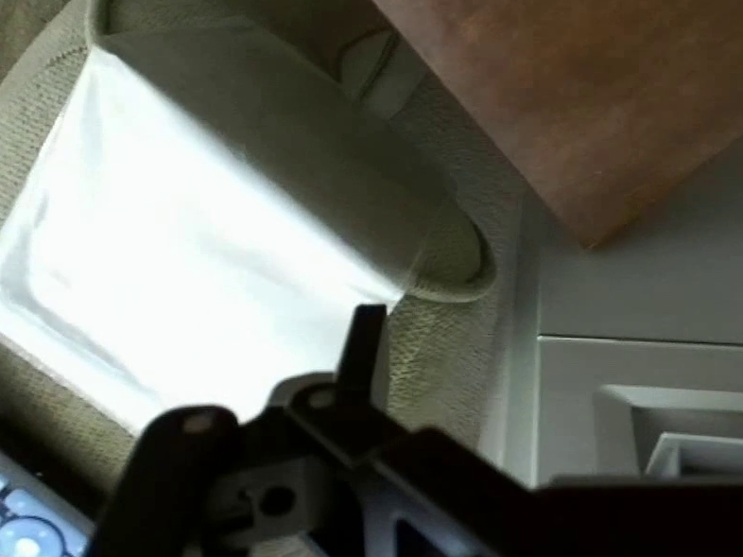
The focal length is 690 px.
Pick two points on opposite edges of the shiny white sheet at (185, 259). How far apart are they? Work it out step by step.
Physical size ~ 18.2 cm
Edges: (88, 398), (317, 74)
Size in the image = sqrt((317 - 88)**2 + (398 - 74)**2) = 397 px
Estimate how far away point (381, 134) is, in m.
0.36
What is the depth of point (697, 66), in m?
0.33
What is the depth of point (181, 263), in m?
0.26
